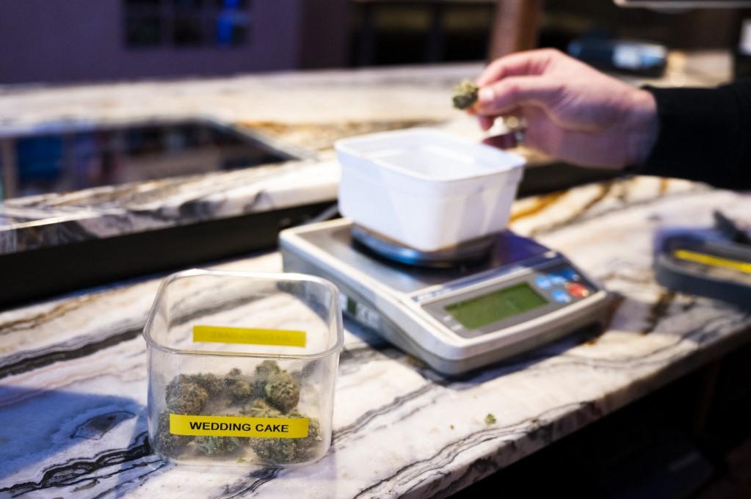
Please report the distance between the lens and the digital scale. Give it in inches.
about 29.6 inches
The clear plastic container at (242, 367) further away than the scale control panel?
no
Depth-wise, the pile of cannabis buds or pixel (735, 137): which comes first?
the pile of cannabis buds
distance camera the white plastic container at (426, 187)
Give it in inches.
about 28.6 inches
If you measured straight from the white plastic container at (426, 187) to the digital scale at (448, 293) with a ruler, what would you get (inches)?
about 3.1 inches
